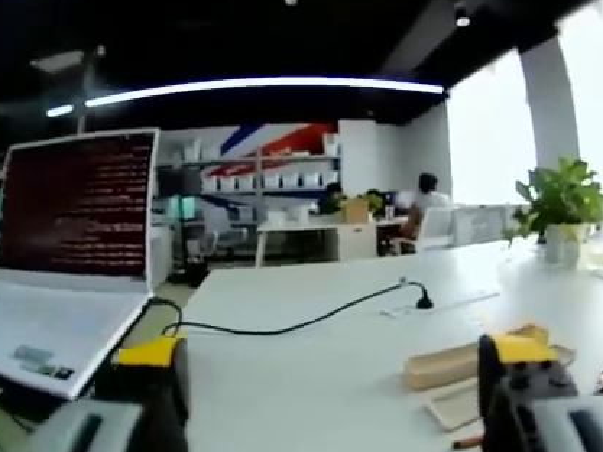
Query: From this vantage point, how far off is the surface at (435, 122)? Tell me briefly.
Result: Somewhere near 4.30m.
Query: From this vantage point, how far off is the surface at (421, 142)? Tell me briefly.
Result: Somewhere near 4.79m.
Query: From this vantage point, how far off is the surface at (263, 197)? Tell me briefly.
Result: Somewhere near 5.00m.
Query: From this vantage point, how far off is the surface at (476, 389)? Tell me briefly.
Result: Somewhere near 0.28m.
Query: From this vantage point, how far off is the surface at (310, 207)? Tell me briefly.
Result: Somewhere near 3.16m.
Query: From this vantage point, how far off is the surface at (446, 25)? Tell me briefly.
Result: Somewhere near 2.30m.
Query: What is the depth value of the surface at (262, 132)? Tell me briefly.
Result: Depth: 5.18m.
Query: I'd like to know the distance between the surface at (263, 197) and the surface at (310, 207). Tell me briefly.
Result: It comes to 1.99m.
